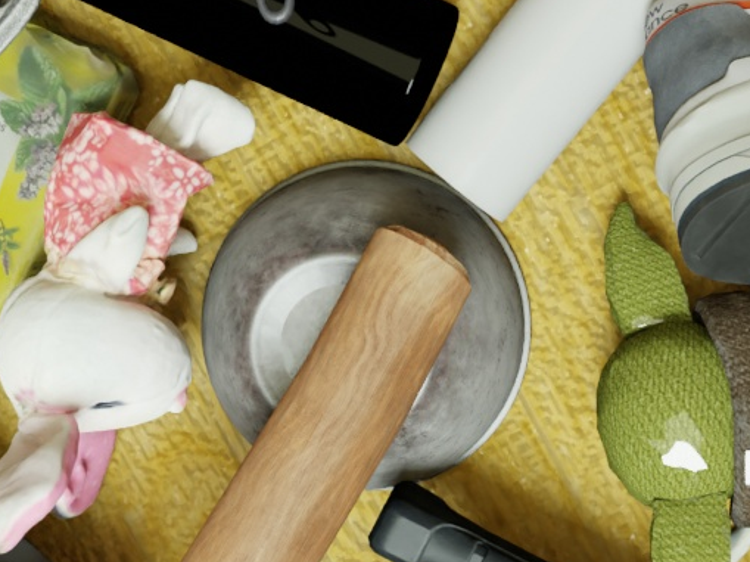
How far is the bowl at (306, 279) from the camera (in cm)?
55.9
